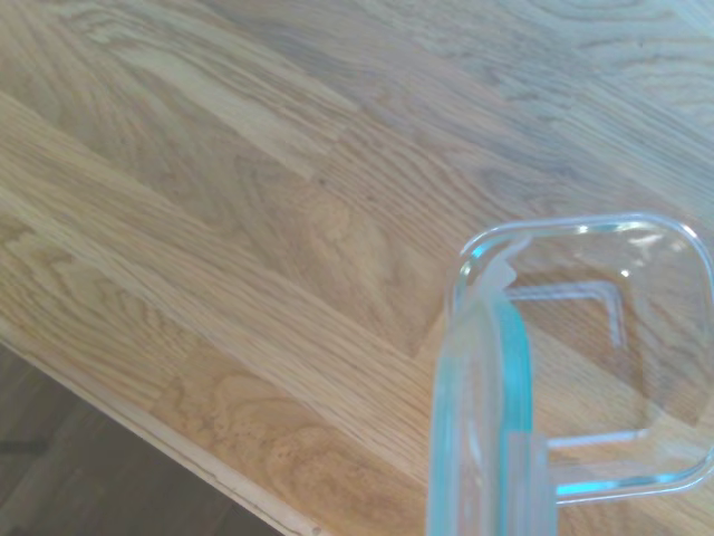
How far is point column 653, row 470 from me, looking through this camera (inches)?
13.9
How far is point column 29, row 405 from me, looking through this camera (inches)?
47.3
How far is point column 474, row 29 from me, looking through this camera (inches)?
15.3
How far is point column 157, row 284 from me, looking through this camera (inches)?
14.0
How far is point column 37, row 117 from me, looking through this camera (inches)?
14.3
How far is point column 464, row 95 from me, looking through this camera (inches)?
15.0
